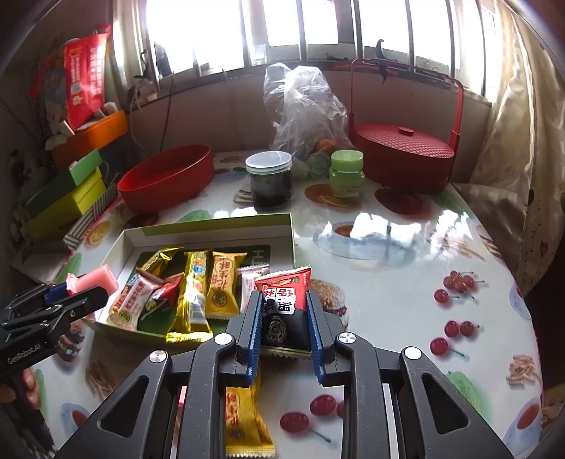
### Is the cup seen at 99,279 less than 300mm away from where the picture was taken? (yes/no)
Yes.

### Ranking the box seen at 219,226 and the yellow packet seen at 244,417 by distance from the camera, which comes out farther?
box

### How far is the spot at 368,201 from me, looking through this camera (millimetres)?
312

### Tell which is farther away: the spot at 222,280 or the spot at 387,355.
spot at 222,280

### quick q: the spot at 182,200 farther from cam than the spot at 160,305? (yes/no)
Yes.

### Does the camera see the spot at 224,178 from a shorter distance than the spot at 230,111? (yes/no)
Yes.

